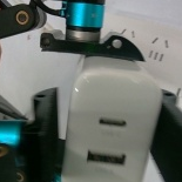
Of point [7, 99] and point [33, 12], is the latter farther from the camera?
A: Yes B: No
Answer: B
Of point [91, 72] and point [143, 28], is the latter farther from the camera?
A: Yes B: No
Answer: A
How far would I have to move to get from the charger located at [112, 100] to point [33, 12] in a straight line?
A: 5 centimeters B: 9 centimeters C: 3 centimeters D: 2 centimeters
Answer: A
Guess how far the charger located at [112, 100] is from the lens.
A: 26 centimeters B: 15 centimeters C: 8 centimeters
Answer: C
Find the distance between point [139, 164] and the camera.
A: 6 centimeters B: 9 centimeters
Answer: B
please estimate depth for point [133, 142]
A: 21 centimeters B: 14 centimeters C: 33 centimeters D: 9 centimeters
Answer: D
